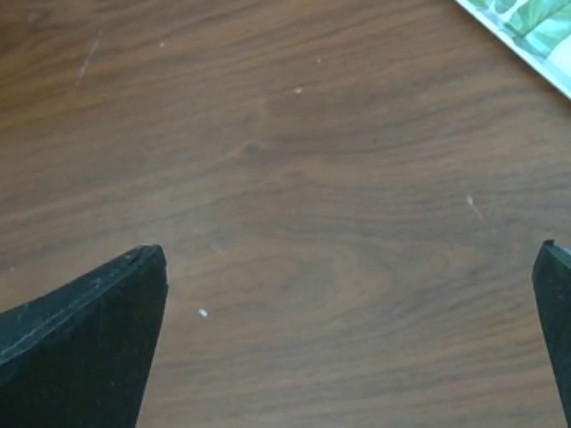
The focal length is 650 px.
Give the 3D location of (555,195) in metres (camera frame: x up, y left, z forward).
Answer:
(0.009, -0.134, 0.310)

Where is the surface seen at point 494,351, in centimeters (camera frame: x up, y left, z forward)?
(-6.7, -10.2, 31.2)

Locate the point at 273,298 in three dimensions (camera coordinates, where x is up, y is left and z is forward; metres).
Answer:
(-0.047, 0.006, 0.364)

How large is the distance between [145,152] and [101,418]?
309 millimetres

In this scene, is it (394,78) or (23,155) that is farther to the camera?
(23,155)

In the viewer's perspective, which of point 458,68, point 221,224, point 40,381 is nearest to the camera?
point 40,381

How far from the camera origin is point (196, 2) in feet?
1.37

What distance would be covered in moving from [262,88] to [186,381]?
0.17 metres

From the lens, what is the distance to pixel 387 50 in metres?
0.36

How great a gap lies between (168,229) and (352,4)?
0.568 feet

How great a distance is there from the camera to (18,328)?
102 mm

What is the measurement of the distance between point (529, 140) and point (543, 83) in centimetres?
3.2

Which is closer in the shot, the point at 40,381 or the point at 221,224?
the point at 40,381

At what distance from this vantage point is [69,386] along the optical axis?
0.11 meters

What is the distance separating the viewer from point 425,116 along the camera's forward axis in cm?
34.4

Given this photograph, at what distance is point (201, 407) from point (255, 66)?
0.655 feet

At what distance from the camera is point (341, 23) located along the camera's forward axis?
1.226 ft

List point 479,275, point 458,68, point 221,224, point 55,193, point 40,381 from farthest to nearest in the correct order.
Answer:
point 55,193 → point 221,224 → point 458,68 → point 479,275 → point 40,381

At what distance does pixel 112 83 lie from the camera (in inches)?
17.12

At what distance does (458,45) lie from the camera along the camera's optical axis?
34.2 cm

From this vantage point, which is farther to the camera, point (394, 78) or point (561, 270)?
point (394, 78)

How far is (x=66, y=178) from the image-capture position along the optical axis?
0.44 metres

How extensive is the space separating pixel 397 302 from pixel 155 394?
5.98 inches
